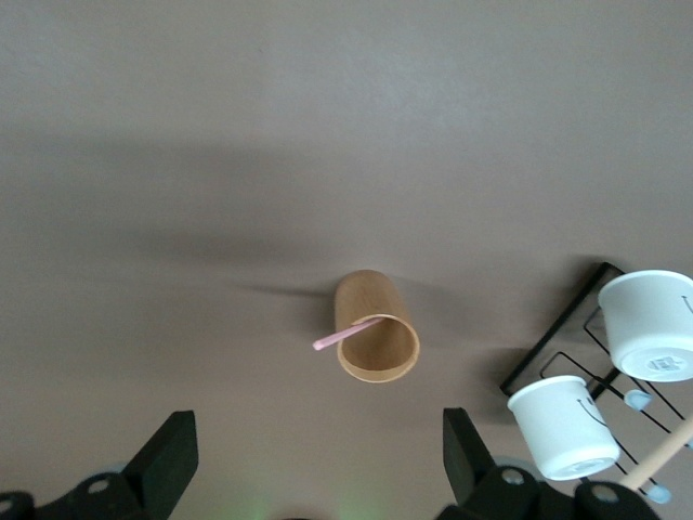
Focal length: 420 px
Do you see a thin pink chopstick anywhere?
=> yep
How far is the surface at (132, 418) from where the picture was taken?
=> 575 mm
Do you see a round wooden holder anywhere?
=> yep
